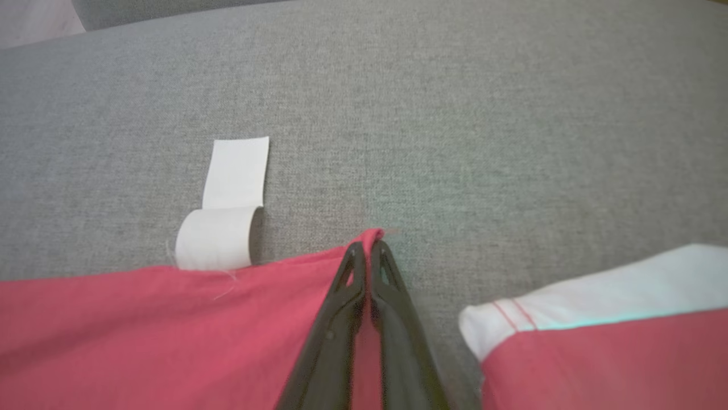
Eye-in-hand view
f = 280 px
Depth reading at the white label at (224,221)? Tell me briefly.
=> Roughly 10.8 cm.
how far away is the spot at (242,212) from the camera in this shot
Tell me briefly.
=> That's 11.1 cm.
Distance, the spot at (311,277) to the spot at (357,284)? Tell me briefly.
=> Roughly 2.4 cm in a straight line.
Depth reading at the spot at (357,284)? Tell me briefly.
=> Somewhere near 8.2 cm.
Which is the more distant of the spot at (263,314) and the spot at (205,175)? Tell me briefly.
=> I'd go with the spot at (205,175).
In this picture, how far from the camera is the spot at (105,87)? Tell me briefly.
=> 14.9 cm, roughly.
